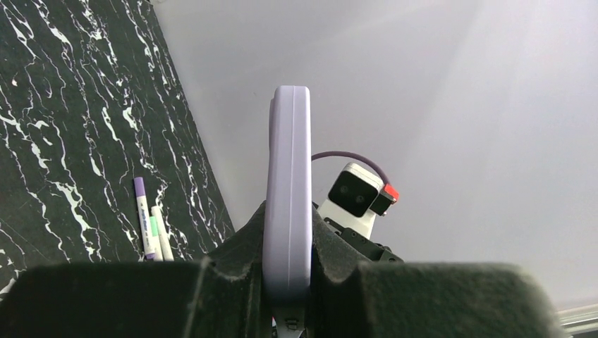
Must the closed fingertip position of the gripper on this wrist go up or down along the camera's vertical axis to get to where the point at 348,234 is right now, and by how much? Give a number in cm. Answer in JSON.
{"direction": "down", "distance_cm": 4.1}

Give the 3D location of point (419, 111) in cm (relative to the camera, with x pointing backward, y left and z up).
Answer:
(-68.9, -28.7, 13.7)

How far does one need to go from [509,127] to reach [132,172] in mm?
753

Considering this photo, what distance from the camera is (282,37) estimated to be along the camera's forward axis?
72.2 centimetres

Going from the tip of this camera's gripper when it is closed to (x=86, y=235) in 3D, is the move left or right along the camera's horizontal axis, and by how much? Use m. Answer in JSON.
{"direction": "left", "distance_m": 0.237}

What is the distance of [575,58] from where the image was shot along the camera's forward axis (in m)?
0.625

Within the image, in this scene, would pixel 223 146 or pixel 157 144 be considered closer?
pixel 157 144

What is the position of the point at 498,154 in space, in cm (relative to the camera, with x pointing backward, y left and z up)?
(-67.5, -45.9, 3.9)

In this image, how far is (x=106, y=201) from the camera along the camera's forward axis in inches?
15.50

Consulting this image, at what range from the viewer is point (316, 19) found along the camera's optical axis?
70.8 centimetres

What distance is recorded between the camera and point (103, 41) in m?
0.492

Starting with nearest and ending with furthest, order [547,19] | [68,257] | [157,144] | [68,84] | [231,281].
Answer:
1. [231,281]
2. [68,257]
3. [68,84]
4. [157,144]
5. [547,19]

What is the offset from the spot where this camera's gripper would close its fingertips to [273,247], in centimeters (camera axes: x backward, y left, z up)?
(6.6, 0.3, -0.3)

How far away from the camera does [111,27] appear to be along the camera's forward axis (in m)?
0.524

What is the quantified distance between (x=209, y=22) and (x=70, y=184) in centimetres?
54.5

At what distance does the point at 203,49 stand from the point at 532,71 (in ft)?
2.427

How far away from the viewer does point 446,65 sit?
66.5cm

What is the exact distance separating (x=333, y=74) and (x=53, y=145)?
559mm

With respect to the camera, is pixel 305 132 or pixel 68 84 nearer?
pixel 305 132

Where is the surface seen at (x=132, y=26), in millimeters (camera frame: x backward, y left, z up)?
(-590, 316, 285)

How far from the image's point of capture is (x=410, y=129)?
27.50 inches

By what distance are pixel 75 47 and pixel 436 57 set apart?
674 mm

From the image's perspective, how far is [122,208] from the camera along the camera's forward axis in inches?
16.41

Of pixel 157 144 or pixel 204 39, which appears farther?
pixel 204 39

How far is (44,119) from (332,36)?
58.1 centimetres

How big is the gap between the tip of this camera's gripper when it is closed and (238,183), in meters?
0.639

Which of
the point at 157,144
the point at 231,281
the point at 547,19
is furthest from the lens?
the point at 547,19
